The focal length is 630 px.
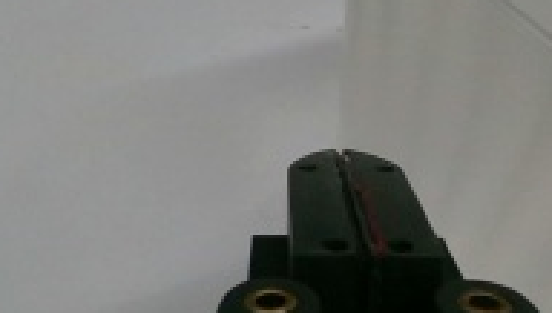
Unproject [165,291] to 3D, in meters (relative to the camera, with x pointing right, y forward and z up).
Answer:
(-0.029, 0.161, -0.035)

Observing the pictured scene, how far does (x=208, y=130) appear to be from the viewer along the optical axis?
0.20 meters

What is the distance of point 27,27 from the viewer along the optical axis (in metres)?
0.23

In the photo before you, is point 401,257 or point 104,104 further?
point 104,104

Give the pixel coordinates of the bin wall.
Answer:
(472, 96)

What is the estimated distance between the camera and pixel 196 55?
0.23 metres

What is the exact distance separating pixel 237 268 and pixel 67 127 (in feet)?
0.24

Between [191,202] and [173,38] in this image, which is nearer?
[191,202]

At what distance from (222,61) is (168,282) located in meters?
0.09

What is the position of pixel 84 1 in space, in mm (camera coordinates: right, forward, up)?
(-75, 245, 61)

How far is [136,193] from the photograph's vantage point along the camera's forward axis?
182mm

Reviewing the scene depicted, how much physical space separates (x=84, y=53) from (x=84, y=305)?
0.336 feet

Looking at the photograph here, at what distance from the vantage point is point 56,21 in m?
0.23

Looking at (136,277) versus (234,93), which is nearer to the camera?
(136,277)

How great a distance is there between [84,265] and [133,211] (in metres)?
0.02

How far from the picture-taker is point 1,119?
198 millimetres

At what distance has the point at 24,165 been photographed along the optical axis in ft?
0.61

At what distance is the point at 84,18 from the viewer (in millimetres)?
238
